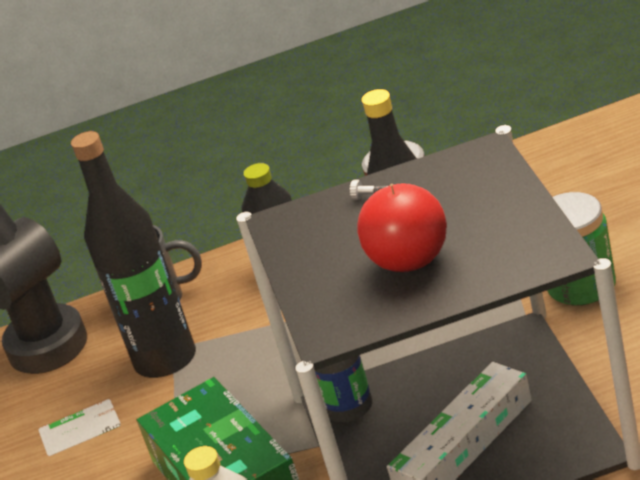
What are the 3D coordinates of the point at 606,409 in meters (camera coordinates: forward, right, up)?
(1.659, 0.289, -0.171)

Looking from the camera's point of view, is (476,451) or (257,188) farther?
(257,188)

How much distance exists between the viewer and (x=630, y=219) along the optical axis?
1.91 meters

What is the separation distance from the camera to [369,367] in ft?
5.90

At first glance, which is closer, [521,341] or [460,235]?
[460,235]

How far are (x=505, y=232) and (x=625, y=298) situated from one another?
0.33 m

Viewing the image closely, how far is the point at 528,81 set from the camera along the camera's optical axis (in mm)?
3939

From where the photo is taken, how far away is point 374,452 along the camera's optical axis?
167.3cm

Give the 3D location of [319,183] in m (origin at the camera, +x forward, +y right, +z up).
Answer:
(3.782, -0.001, 0.130)

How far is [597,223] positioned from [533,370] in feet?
0.57

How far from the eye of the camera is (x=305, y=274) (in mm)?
1542

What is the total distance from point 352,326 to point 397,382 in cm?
30.9

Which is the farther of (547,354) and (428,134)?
(428,134)

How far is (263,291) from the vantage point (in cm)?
169.3

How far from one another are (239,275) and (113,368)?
0.20 metres

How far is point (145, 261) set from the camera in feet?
5.88

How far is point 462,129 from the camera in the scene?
3830mm

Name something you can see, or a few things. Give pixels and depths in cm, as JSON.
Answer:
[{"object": "bolt", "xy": [361, 189], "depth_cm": 161.7}, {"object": "card", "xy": [79, 427], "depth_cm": 183.2}]
